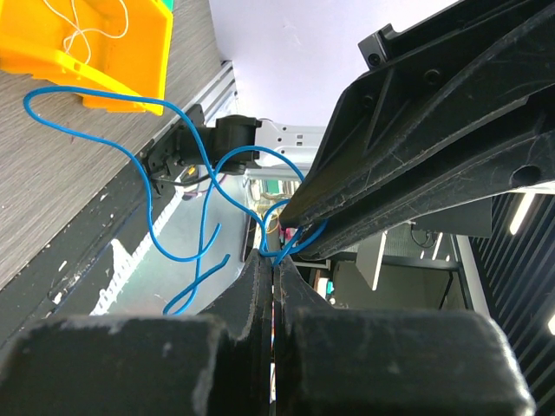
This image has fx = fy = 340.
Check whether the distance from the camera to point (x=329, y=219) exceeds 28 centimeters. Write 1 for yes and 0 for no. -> 0
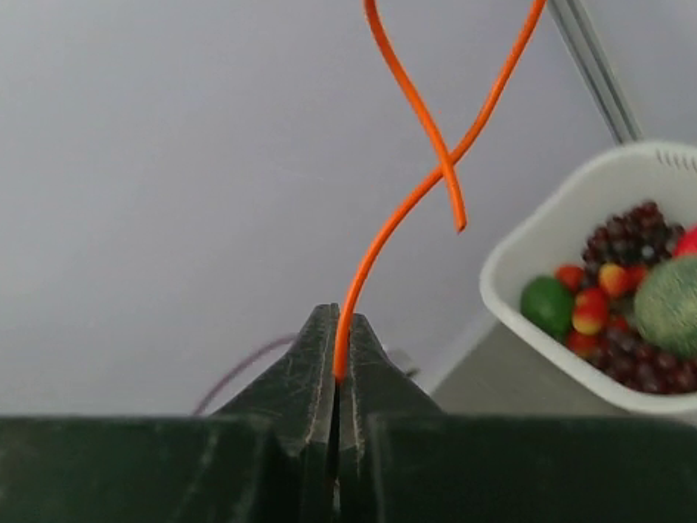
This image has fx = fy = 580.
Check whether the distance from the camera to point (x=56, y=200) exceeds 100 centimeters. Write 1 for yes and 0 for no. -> 0
